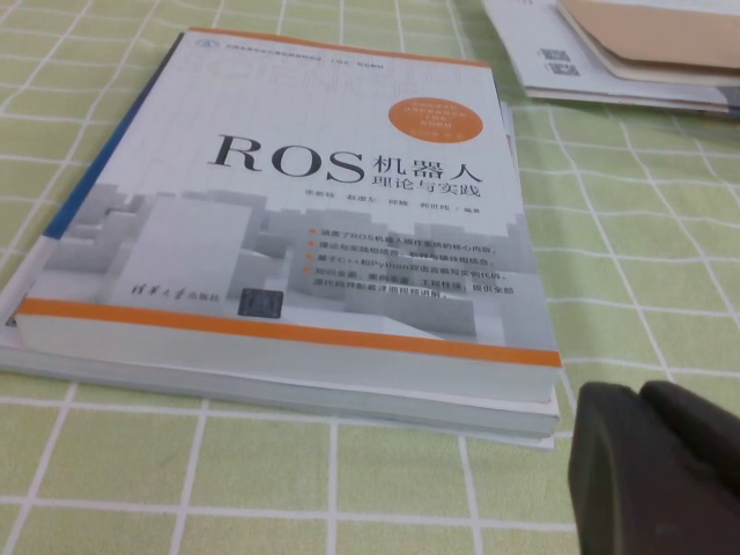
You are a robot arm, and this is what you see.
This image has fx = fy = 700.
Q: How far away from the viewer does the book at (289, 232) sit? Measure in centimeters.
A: 29.2
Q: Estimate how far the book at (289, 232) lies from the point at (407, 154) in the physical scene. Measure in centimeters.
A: 8.7
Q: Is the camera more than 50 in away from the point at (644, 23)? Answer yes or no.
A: no
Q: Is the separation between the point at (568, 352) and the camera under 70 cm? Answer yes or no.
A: yes
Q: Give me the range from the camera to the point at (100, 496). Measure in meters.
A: 0.237
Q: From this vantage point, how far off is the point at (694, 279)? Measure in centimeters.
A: 33.6
